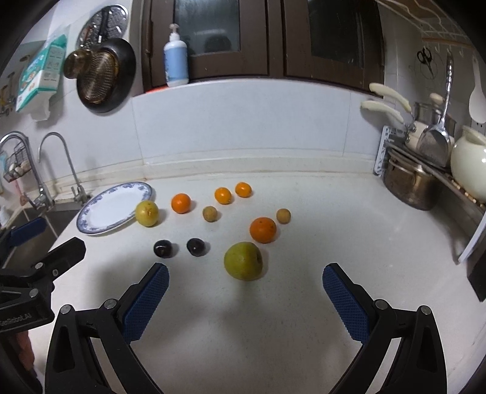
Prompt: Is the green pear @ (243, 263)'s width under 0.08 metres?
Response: Yes.

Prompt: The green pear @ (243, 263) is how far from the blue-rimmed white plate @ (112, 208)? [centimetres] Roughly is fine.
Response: 36

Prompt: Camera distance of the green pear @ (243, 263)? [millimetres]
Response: 206

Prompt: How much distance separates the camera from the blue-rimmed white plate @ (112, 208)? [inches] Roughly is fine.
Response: 14

